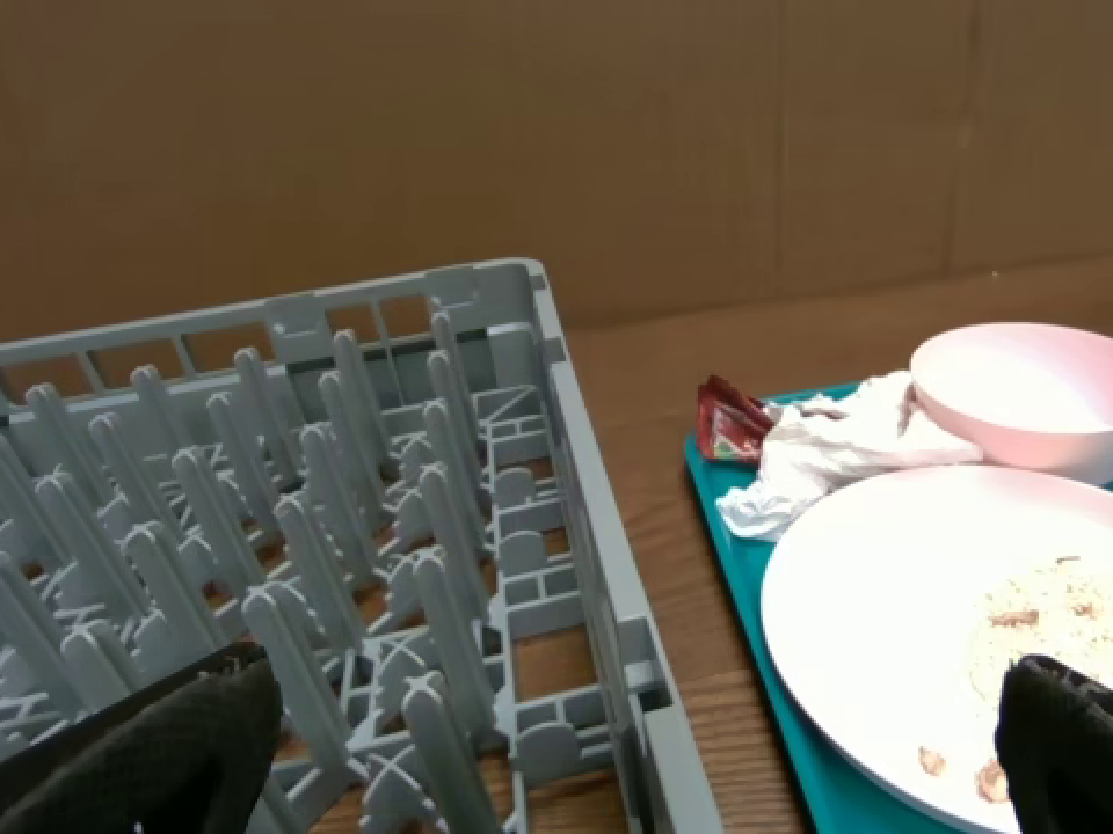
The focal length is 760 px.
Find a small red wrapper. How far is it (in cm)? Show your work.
Position in the image: (736, 425)
Endpoints: (730, 459), (737, 393)
Span in pixels = √((737 − 730)² + (459 − 393)²) = 66 px
Actual span ≈ 3.6 cm
Distance from the camera = focal length × actual span / span in pixels = 760 × 3.6 / 66 = 41.5 cm
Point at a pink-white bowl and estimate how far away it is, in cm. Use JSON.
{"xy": [1039, 390], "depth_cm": 41.3}
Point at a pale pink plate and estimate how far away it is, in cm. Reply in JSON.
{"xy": [910, 543], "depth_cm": 33.8}
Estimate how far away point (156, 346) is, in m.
0.456
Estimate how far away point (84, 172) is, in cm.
51.2
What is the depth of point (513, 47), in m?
0.505
